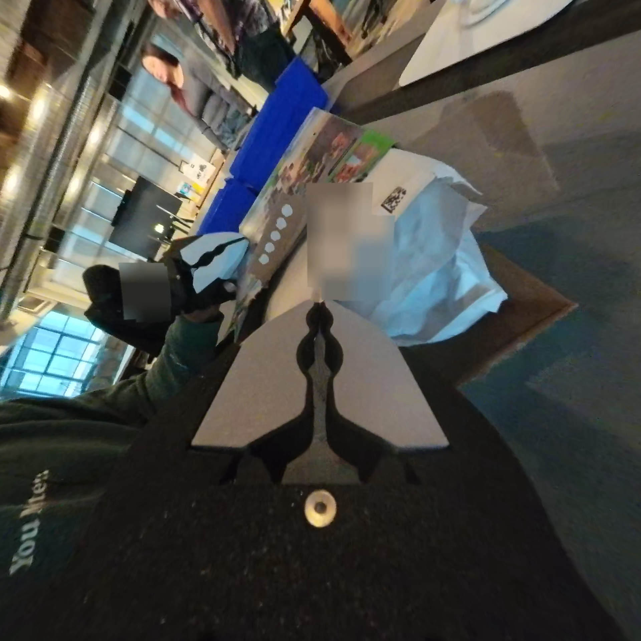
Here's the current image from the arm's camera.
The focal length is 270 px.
farther from camera: the surface at column 582, row 287 or the surface at column 138, row 582?
A: the surface at column 582, row 287
B: the surface at column 138, row 582
A
farther from camera: the surface at column 210, row 41 or the surface at column 373, row 21?
A: the surface at column 210, row 41
B: the surface at column 373, row 21
B
farther from camera: the surface at column 331, row 37 or the surface at column 360, row 138?
A: the surface at column 331, row 37
B: the surface at column 360, row 138
A
how far away is the surface at column 289, row 36 from the camera in this shot
A: 2.59 meters
B: 1.21 meters
A
Estimate the real-world distance between the surface at column 331, row 37 and the surface at column 373, row 21.
A: 0.22 meters
B: 0.46 meters
C: 1.98 meters
D: 0.95 meters
D
Calculate the distance from the surface at column 138, row 582 to the surface at column 210, row 41.
A: 2.34 meters
B: 1.42 meters
A
Give the 3D distance separating the surface at column 360, row 138 and the surface at column 289, row 36.
A: 3.56 meters
B: 2.08 meters
C: 1.21 meters
A
